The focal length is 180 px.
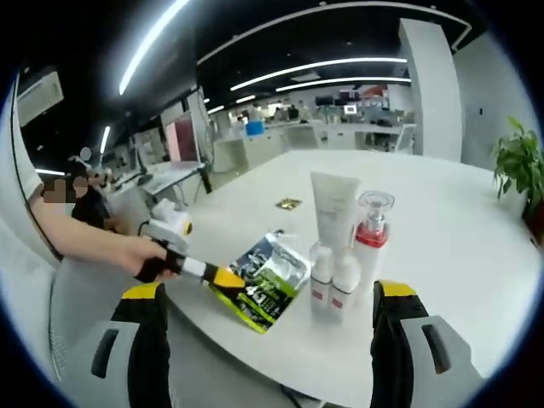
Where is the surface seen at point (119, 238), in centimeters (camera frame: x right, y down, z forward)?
(-24.6, 5.6, 21.1)

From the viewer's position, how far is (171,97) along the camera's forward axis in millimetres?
559

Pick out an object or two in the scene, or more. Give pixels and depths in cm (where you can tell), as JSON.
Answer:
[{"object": "white table", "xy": [460, 247]}, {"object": "small gold packet", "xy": [288, 203], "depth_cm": 55.8}, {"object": "potted plant", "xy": [517, 166]}, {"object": "tall white tube", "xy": [332, 210], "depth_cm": 19.9}, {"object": "clear cap", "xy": [375, 201]}]

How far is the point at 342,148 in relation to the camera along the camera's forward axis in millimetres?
2263

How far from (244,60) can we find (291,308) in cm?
461.3

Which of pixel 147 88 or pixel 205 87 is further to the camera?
pixel 205 87

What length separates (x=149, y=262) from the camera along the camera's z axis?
233 millimetres

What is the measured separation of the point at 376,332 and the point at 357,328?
180mm

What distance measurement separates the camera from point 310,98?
14.953ft

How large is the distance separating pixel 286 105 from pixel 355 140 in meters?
3.484

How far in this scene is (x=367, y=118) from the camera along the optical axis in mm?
3304

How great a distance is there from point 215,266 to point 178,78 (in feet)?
2.226

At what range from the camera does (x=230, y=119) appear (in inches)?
195.64

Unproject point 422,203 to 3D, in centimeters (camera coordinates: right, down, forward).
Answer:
(45.2, -0.2, 40.2)

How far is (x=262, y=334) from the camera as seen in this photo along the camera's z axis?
21.1cm

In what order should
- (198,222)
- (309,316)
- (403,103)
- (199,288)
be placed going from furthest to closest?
(403,103), (198,222), (199,288), (309,316)

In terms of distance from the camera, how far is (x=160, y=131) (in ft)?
13.533

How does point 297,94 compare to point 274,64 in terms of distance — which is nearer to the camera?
point 274,64
